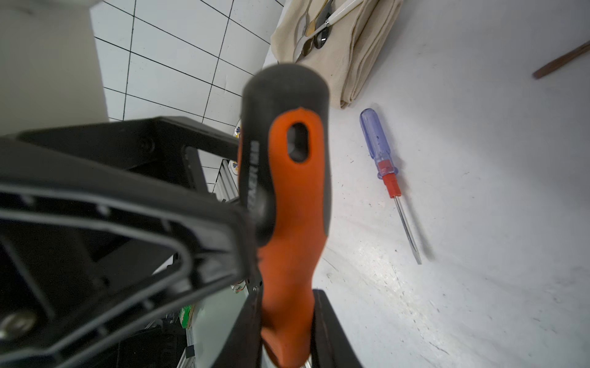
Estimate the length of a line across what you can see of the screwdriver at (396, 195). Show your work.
True span ≈ 16.9 cm
Edges: (364, 109), (421, 263)
Span in pixels = √((421 − 364)² + (263 − 109)²) = 164 px
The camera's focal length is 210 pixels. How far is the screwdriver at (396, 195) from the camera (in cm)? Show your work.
Depth = focal length × true span / span in pixels = 210 × 16.9 / 164 = 21.6 cm
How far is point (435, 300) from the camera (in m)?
0.18
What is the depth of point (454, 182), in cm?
18.4
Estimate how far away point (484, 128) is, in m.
0.17
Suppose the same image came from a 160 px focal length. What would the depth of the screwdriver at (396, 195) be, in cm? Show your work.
Depth = focal length × true span / span in pixels = 160 × 16.9 / 164 = 16.5 cm
